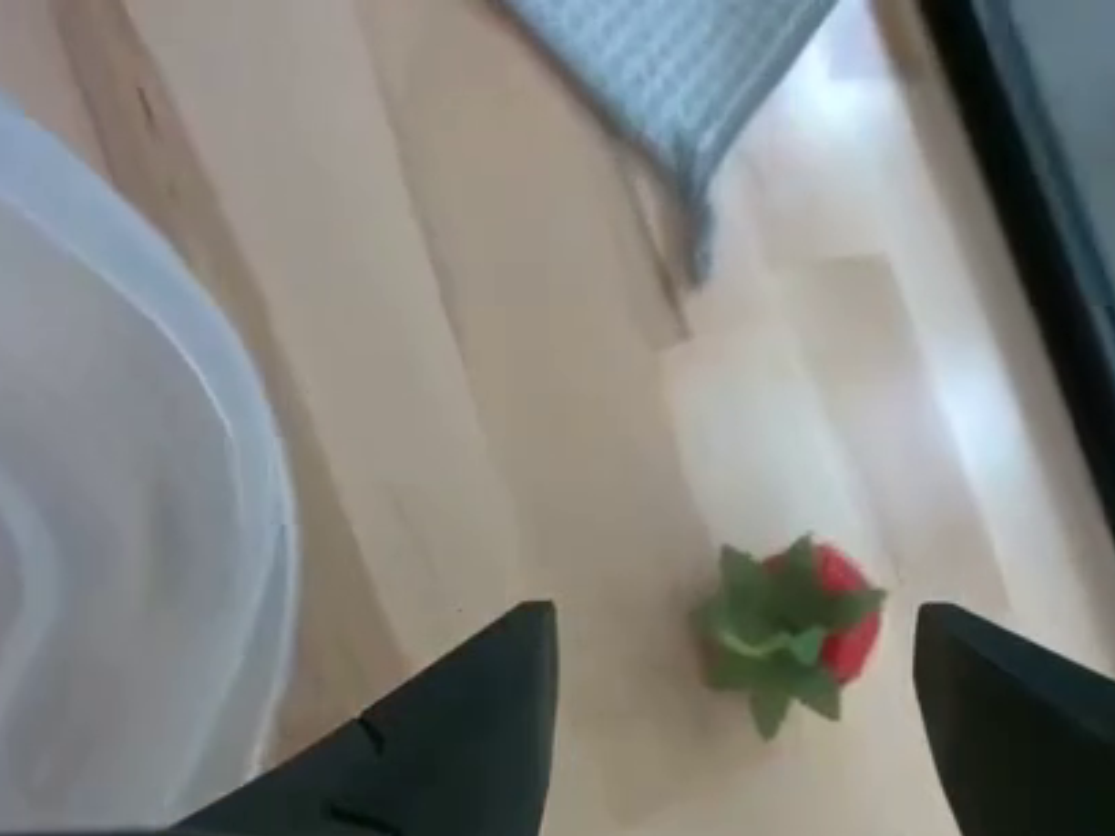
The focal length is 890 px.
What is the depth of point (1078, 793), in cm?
7.2
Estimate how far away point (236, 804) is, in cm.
6.3
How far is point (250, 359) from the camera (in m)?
0.164
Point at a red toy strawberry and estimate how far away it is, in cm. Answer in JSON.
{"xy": [793, 613], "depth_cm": 19.1}
